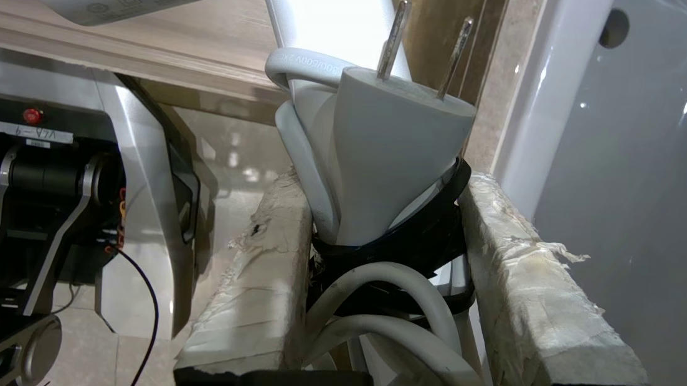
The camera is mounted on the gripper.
What's the distance from my viewpoint to point x=110, y=355 in centimetres? Roughly is fine.
109 cm

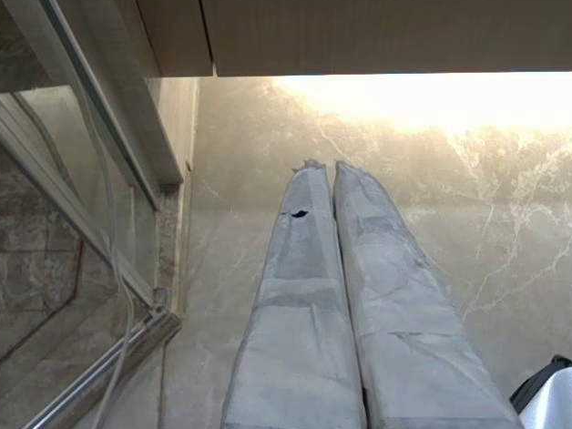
What's the distance from my viewpoint to point x=540, y=148 in centimetres? Roughly is fine.
84 cm

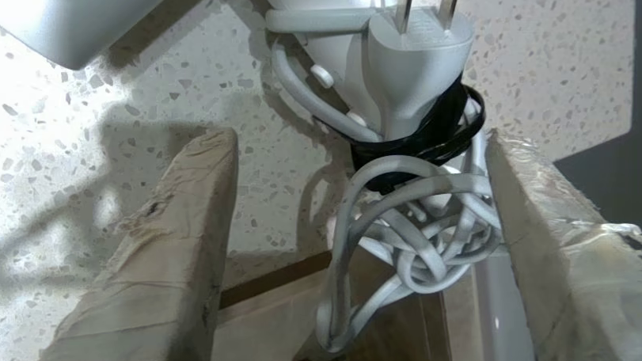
What's the distance from my viewpoint to point x=616, y=125 in centimetres? Roughly is fine.
28 cm

